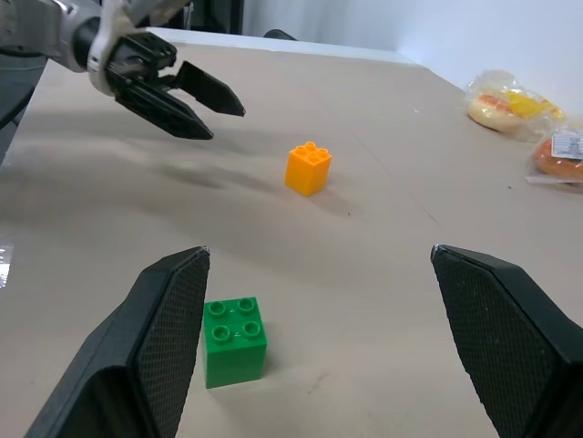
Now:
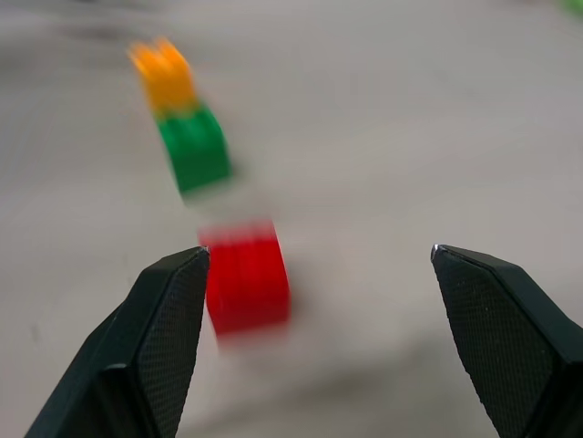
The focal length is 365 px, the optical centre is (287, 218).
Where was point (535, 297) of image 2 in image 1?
on the gripper
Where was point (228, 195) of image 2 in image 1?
[267, 393]
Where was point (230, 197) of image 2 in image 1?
[270, 396]
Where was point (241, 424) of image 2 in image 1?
out of view
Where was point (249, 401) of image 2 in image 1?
out of view
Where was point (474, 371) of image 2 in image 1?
on the gripper
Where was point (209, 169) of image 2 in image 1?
[257, 365]
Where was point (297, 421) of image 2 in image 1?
out of view
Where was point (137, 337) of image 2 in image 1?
on the gripper
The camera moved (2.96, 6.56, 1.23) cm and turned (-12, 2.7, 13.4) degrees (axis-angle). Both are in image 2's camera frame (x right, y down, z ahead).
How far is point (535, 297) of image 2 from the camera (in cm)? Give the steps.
In image 1: it moves with the camera, so can't triangulate
Depth by eye ~ 6.8 cm
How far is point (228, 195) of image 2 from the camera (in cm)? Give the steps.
In image 1: (267, 393)
Lens distortion: small
With the camera's turn undone = (267, 393) rotated by (12, -2.7, -13.4) degrees = (282, 309)
Shift in y = 309 - 195 = 114 px
Pixels from centre = 309 - 218 = 91 px
Depth = (focal length * move down - pixels from centre * move ahead) / shift = (365 * 6.56 - 91 * 1.23) / 114 = (2394.4 - 111.93) / 114 = 2282.47 / 114 = 20.0 cm
